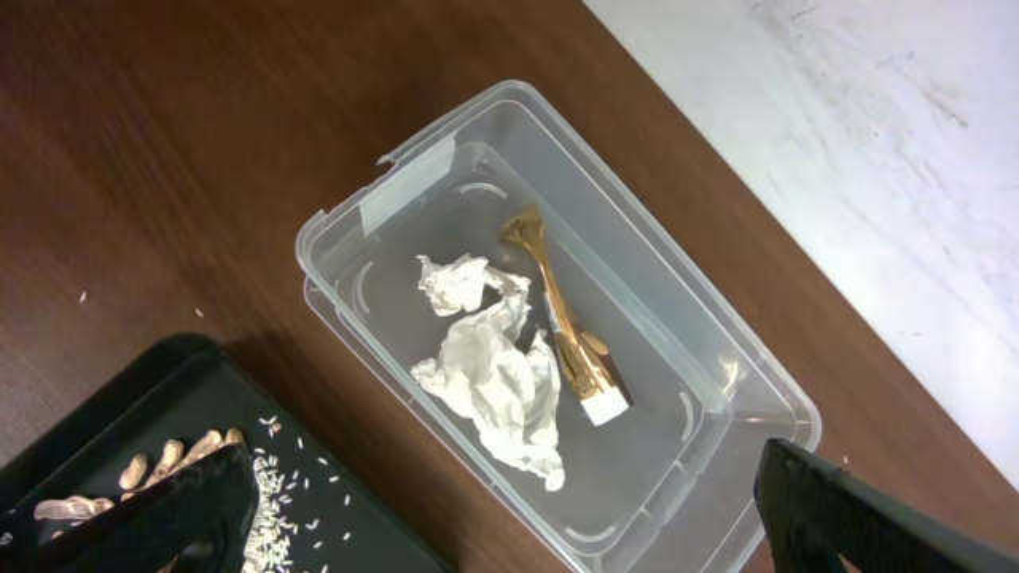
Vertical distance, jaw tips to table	11.6 inches
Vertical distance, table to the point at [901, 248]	3.1 inches
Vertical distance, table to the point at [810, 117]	3.6 inches
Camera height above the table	15.4 inches
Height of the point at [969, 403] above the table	1.0 inches
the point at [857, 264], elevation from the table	1.3 inches
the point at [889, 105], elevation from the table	5.6 inches
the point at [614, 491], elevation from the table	0.0 inches
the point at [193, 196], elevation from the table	0.0 inches
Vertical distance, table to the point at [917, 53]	6.9 inches
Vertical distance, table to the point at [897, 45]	6.7 inches
